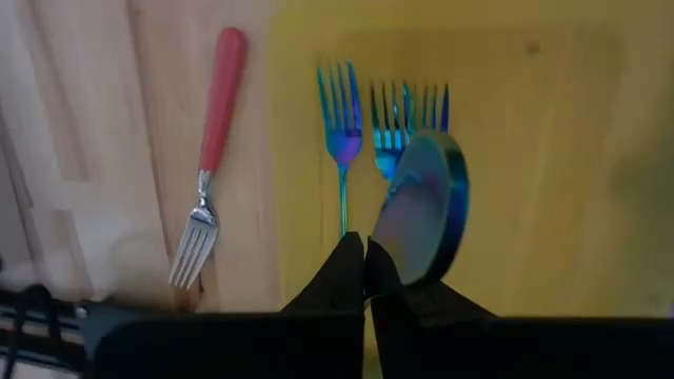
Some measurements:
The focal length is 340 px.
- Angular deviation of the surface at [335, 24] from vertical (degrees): 89°
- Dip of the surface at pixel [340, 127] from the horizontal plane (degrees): 10°
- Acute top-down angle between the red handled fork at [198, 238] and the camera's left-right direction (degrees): 70°
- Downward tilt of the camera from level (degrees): 69°
